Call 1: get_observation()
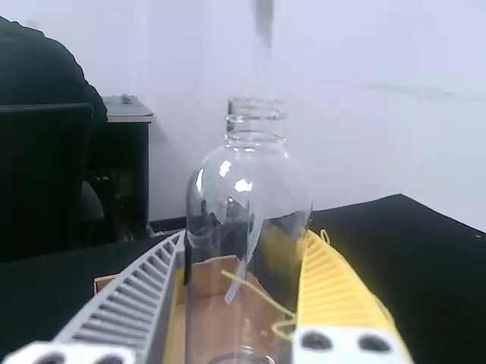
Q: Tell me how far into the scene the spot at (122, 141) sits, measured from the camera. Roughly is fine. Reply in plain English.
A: About 155 centimetres.
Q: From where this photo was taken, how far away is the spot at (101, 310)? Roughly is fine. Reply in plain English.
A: Depth: 9 centimetres.
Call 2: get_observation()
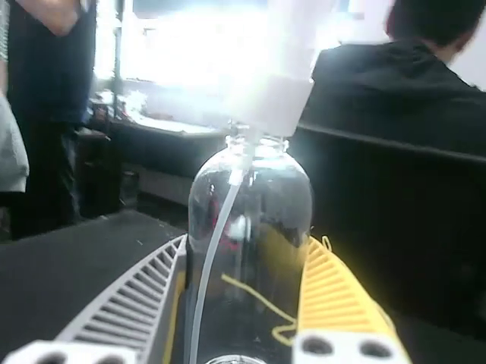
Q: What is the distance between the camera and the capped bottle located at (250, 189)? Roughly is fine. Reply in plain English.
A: Estimated at 10 centimetres.
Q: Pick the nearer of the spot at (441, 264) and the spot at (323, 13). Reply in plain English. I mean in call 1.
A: The spot at (441, 264) is closer to the camera.
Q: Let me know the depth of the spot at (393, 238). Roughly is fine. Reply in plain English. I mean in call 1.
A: It's about 63 centimetres away.
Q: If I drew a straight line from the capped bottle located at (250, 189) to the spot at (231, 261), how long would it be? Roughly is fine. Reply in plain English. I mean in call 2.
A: They're about 2 centimetres apart.
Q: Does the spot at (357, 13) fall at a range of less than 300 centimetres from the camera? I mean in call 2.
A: yes
